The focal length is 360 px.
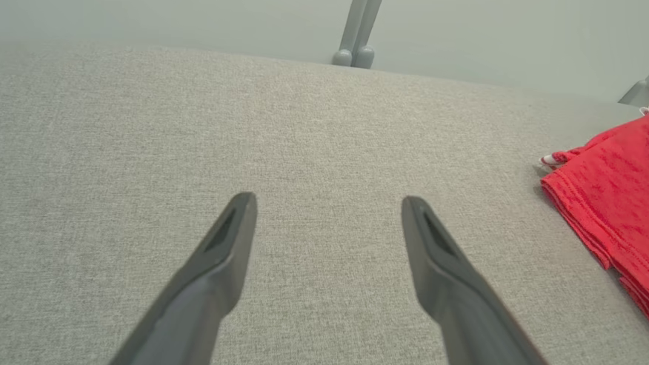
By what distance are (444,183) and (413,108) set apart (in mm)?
117

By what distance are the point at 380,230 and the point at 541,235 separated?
146 millimetres

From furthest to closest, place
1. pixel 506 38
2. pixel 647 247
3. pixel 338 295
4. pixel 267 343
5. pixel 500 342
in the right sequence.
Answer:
pixel 506 38, pixel 647 247, pixel 338 295, pixel 267 343, pixel 500 342

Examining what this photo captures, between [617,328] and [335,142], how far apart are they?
263 mm

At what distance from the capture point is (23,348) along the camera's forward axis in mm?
174

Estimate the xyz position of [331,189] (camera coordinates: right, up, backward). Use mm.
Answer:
(5, -6, -288)

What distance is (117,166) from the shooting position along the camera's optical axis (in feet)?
0.846

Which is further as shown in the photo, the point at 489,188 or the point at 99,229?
the point at 489,188

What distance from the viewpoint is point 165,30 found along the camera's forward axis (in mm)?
615

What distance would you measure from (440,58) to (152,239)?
75.8cm

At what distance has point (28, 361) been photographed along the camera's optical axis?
0.171m

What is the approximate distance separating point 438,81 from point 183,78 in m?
0.321

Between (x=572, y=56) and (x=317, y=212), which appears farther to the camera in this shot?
(x=572, y=56)

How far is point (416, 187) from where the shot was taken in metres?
0.312

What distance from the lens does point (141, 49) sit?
0.376 metres

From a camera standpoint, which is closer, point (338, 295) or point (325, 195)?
point (338, 295)

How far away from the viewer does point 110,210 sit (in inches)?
9.19

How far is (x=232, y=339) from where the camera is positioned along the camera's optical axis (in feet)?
0.661

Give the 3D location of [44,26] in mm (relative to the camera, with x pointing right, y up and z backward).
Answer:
(-456, 255, -556)

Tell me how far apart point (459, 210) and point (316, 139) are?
13.7cm

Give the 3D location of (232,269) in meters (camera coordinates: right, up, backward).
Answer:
(-0.022, -0.020, -0.083)

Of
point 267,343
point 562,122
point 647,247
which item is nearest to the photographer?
point 267,343

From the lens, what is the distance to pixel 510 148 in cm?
38.9
